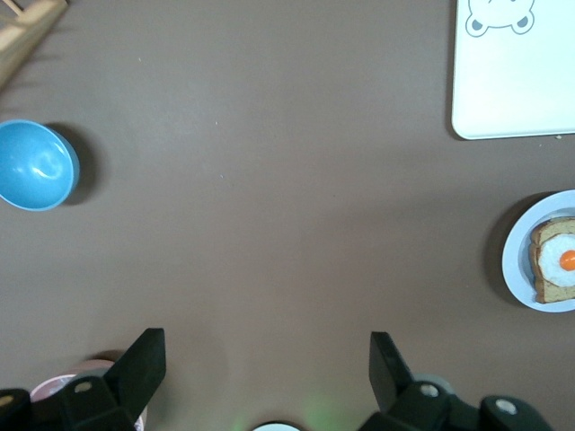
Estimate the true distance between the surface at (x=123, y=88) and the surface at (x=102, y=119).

6 centimetres

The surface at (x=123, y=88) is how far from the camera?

54 centimetres

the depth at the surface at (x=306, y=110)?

56 centimetres

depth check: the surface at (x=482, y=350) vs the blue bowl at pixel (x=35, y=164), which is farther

The surface at (x=482, y=350)

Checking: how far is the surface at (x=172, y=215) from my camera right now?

59 centimetres

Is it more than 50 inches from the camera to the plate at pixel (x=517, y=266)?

No

